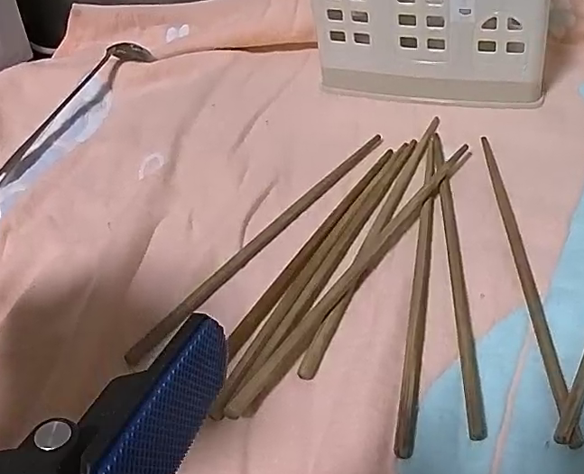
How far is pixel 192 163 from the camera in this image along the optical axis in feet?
1.391

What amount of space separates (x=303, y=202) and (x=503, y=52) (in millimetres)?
191

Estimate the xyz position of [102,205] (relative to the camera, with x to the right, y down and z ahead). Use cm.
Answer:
(-14.6, -2.0, 40.9)

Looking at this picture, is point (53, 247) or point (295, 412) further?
point (53, 247)

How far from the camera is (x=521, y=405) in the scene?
0.235 m

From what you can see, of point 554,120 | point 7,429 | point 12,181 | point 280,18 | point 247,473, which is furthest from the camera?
point 280,18

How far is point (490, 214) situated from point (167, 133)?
27.6 centimetres

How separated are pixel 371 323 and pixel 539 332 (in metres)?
0.087

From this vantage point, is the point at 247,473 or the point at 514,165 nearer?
the point at 247,473

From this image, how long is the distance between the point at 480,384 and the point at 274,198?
0.189 meters

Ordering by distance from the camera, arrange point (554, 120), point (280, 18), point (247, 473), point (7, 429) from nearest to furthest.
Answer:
point (247, 473) → point (7, 429) → point (554, 120) → point (280, 18)

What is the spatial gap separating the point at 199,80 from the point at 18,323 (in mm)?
295

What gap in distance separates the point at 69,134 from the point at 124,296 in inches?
9.36

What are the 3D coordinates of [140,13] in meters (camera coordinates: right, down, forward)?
(-0.192, -0.251, 0.607)

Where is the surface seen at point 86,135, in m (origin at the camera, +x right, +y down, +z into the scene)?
(-0.198, -0.087, 0.494)

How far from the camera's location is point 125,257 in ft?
1.188

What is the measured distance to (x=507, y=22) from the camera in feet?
1.195

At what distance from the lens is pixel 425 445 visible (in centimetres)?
23.4

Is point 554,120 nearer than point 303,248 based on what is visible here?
No

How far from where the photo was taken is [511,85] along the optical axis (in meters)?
0.399

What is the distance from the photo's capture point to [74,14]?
2.065ft

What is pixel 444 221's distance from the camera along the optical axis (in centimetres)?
32.9

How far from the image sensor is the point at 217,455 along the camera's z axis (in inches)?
9.86
